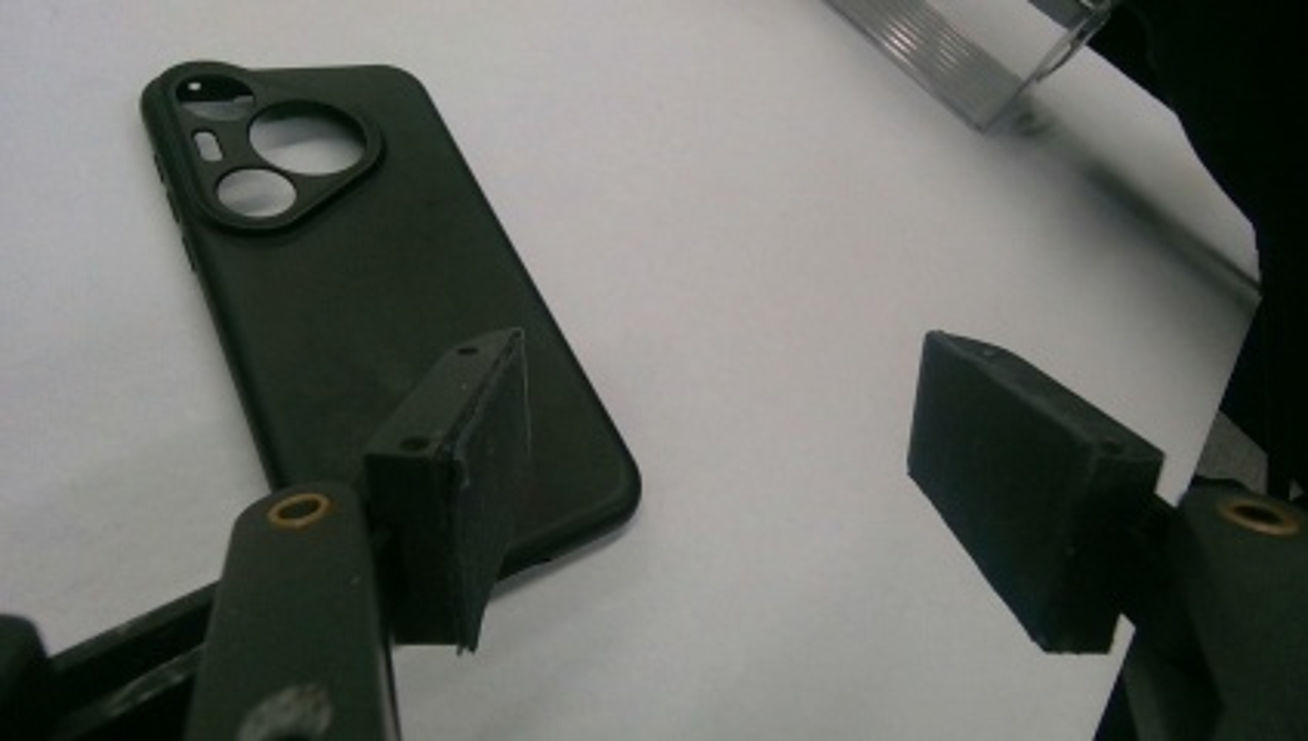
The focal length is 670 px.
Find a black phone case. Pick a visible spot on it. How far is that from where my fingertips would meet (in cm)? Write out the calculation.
Where the fingertips would meet: pixel (713, 382), depth ~ 11.2 cm
Black phone case: pixel (356, 282), depth ~ 16.9 cm
Forward = object depth - fingertip depth = 16.9 - 11.2 = 5.7 cm
Right of the fingertips ~ -8.5 cm
Down from the fingertips ~ -2.4 cm
Distance = sqrt(forward**2 + right**2 + down**2) = sqrt(5.7**2 + (-8.5)**2 + (-2.4)**2) = 10.5 cm
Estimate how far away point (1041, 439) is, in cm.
7.7
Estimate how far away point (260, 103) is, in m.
0.187
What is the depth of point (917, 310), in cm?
26.0
